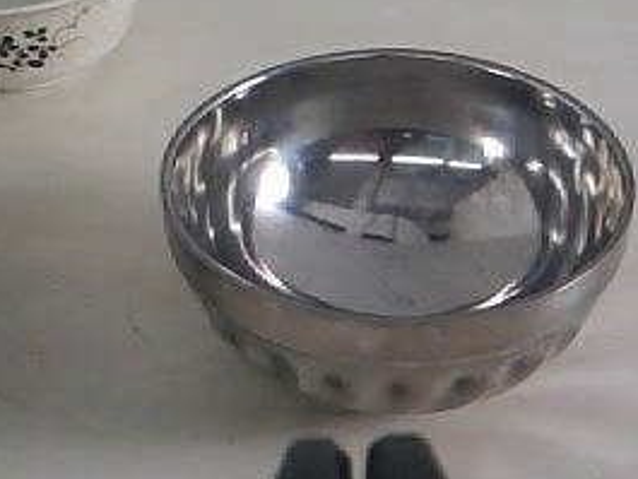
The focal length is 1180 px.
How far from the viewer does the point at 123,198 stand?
1.474ft

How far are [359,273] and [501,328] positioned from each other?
11.0 cm

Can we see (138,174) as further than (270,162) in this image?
Yes

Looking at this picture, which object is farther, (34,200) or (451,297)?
(34,200)

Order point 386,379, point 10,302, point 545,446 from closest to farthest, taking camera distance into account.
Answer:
point 386,379 < point 545,446 < point 10,302

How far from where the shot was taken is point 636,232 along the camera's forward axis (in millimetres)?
426

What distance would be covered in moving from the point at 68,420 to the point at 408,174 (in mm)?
132

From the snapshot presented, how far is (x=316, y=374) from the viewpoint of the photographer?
0.31 m

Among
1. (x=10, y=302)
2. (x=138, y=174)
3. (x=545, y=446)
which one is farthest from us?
(x=138, y=174)

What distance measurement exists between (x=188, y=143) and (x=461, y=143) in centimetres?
9.2

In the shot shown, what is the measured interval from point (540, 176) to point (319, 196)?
7.5 centimetres

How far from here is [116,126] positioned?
0.49 metres

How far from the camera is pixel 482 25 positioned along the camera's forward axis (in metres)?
0.55

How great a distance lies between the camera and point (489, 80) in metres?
0.38

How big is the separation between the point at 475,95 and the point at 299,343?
12.2cm

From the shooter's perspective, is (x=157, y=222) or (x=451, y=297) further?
(x=157, y=222)

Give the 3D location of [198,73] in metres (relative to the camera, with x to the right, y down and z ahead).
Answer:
(-0.053, -0.073, 0.523)

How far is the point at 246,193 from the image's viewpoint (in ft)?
1.24

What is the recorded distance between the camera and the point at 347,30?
55.3 centimetres

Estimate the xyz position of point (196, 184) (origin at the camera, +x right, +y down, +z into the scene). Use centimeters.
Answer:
(-3.6, -1.6, 35.3)

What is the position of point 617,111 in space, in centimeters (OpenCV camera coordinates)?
(12.5, -5.4, 49.3)

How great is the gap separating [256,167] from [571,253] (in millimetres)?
104

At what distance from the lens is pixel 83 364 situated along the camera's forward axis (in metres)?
0.38
